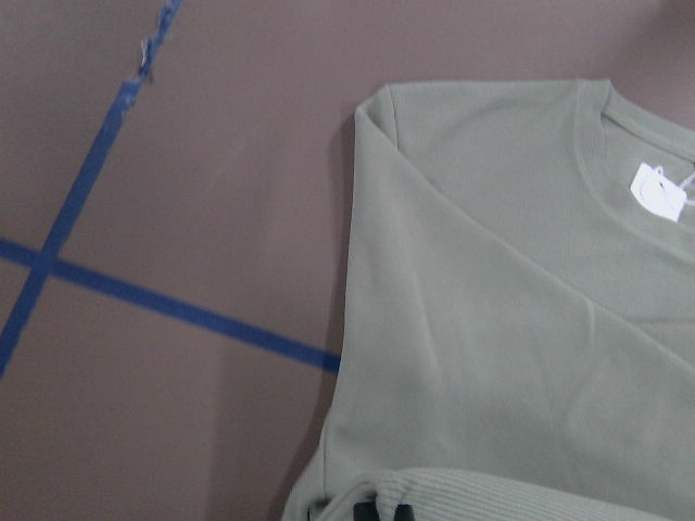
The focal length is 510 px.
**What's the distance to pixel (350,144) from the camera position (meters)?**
roughly 0.320m

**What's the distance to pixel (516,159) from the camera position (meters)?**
roughly 0.340m

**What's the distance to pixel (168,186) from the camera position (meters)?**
roughly 0.291m

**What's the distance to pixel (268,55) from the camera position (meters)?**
roughly 0.322m

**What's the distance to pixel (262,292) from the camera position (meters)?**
roughly 0.289m

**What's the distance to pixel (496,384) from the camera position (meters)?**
roughly 0.303m

